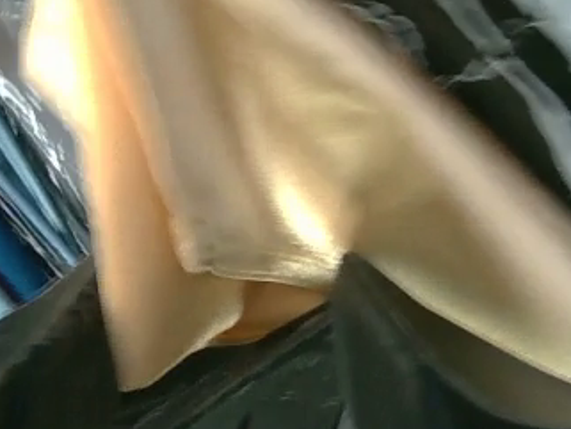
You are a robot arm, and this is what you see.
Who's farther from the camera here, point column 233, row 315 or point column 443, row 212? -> Point column 233, row 315.
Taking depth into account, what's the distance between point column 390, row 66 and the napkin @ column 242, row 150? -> About 1.2 in.
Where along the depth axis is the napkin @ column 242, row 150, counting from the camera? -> About 5.0 in.
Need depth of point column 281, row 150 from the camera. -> About 4.9 in.
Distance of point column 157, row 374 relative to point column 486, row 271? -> About 2.4 in.
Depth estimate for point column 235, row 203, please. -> About 5.1 in.
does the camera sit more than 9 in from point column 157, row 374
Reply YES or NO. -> NO.
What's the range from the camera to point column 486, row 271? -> About 4.5 in.
